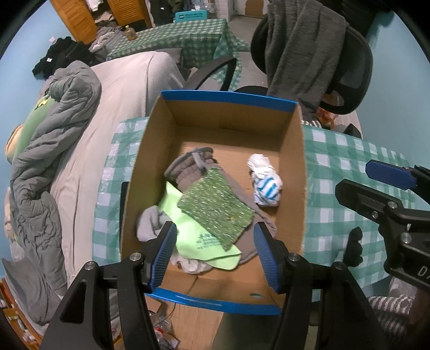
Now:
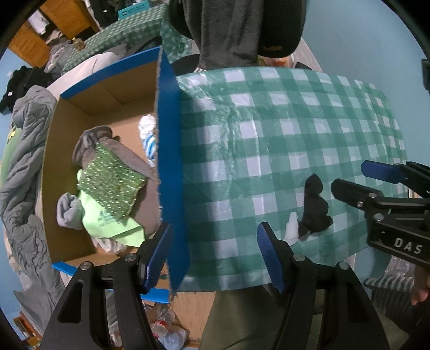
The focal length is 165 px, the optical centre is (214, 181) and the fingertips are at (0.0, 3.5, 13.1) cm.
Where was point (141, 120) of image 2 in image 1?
[254, 157]
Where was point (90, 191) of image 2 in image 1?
[196, 213]
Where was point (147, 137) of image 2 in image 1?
[265, 178]
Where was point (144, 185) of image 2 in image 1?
[253, 218]
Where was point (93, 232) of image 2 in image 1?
[185, 252]
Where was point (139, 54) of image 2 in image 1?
[271, 98]
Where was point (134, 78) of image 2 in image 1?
[254, 114]
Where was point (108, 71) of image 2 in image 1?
[227, 96]
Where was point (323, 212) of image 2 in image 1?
[358, 253]
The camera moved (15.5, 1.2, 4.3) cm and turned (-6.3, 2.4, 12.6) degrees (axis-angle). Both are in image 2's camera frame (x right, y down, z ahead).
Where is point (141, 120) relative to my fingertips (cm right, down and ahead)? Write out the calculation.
Same point in image 1: (254, 157)
Lens distortion: too large to triangulate
Depth by eye ≈ 22.6 cm
Right of the camera ≈ -11.3 cm
Down from the camera ≈ -9.5 cm
From the fingertips = (right, down, depth) − fingertips = (-11.3, -9.5, 22.6) − (0.0, 3.5, 13.1) = (-11.3, -13.0, 9.5) cm
Would closing now pinch that exact spot? no
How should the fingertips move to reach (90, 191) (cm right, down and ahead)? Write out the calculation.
Same point in image 1: (196, 213)
Lens distortion: too large to triangulate
Depth by eye ≈ 19.3 cm
Right of the camera ≈ -18.1 cm
Down from the camera ≈ 1.5 cm
From the fingertips = (right, down, depth) − fingertips = (-18.1, 1.5, 19.3) − (0.0, 3.5, 13.1) = (-18.1, -2.0, 6.2) cm
Would closing now pinch that exact spot? no
